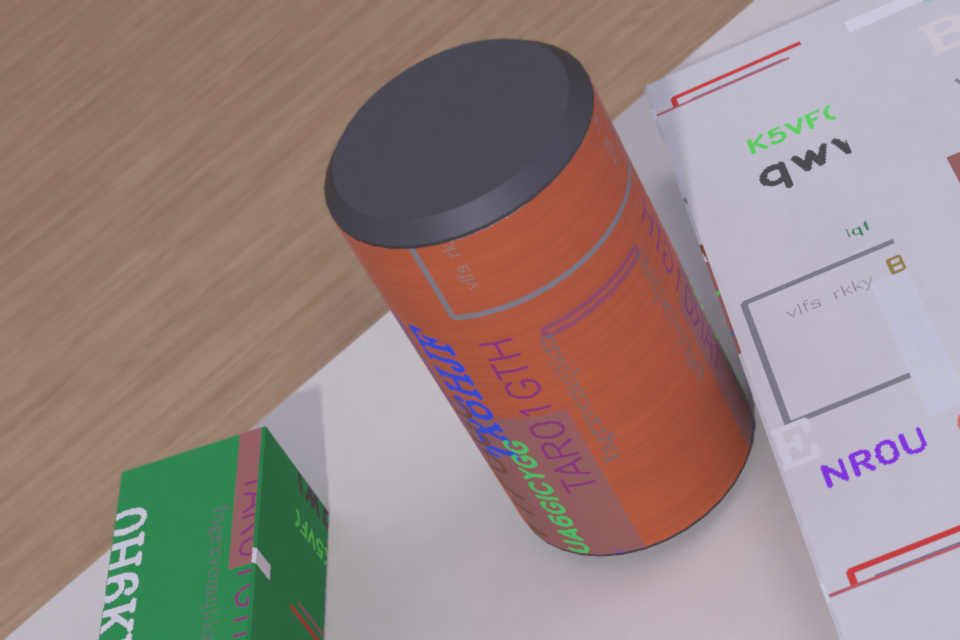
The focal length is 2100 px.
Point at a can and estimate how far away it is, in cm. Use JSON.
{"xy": [542, 293], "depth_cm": 46.4}
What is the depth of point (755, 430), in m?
0.540
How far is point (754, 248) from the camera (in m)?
0.536
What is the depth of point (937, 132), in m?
0.537
